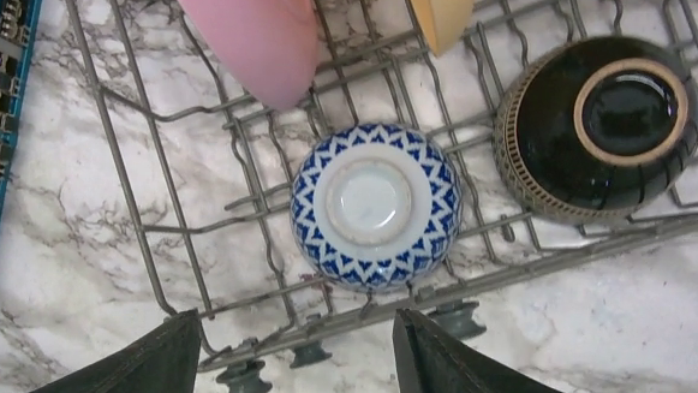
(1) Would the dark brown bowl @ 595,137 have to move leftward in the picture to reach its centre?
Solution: Yes
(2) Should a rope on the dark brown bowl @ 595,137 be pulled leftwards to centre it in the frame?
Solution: Yes
